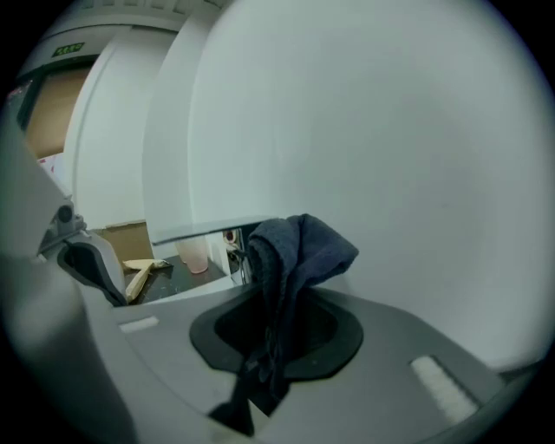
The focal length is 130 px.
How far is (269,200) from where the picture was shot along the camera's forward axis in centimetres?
18.6

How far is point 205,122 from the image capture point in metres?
0.32

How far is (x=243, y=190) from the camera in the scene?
22.6 centimetres

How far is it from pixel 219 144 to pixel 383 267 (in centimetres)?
36.2

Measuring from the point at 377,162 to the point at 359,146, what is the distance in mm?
22

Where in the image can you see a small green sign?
(67, 48)

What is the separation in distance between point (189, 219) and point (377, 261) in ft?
2.09

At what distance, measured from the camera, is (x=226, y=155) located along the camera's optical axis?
250mm

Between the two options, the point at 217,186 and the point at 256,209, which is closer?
the point at 256,209

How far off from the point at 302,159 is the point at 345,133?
5.4 centimetres

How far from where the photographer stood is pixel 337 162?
0.11 metres

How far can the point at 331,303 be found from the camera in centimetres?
6.3

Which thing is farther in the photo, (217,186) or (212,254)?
(212,254)

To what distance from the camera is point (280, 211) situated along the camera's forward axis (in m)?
0.17

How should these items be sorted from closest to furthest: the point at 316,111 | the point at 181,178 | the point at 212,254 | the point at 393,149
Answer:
1. the point at 393,149
2. the point at 316,111
3. the point at 212,254
4. the point at 181,178

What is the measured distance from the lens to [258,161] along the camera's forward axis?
7.40 inches

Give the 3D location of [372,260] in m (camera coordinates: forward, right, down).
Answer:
(0.105, 0.088, 0.039)

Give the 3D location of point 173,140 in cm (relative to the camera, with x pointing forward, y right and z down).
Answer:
(42.7, -45.4, -34.0)
